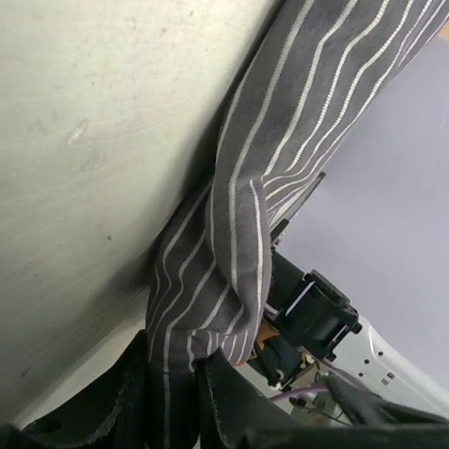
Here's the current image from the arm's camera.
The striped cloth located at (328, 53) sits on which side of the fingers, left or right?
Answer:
The striped cloth located at (328, 53)? right.
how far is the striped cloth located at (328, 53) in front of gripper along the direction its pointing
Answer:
Around 1.9 cm to go.
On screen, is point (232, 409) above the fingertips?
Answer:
No.
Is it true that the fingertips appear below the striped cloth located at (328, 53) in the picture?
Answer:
Yes.
